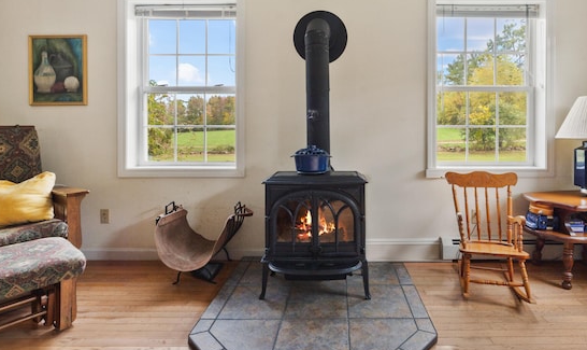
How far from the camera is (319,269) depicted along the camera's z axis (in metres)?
2.11

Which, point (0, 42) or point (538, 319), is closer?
point (538, 319)

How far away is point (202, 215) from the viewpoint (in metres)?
2.88

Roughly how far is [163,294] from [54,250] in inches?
27.5

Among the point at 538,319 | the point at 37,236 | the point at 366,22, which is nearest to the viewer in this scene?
the point at 538,319

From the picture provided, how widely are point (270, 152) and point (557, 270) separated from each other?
2.42 meters

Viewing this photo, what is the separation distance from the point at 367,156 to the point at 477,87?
3.74ft

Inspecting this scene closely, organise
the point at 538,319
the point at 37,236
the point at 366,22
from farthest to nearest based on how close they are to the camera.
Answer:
the point at 366,22 → the point at 37,236 → the point at 538,319

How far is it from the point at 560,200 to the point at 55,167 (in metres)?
3.96

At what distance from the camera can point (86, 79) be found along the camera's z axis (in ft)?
9.39

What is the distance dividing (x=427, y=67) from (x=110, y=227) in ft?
9.72

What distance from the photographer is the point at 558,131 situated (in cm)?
248

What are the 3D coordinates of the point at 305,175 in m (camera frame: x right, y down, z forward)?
(0.09, 0.00, 2.19)

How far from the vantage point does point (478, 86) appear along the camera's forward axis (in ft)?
9.04

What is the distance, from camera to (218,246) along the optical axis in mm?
2407

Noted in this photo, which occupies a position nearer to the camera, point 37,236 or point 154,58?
point 37,236

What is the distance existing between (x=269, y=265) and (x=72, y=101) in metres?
2.19

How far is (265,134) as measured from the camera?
2784mm

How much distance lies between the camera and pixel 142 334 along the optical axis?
1869mm

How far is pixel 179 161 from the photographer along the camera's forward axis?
302 cm

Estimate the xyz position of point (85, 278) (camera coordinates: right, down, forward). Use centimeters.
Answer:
(-153, 76, 260)

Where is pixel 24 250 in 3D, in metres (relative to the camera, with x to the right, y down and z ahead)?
(-1.50, 0.42, 1.97)

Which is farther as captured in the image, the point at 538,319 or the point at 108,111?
the point at 108,111
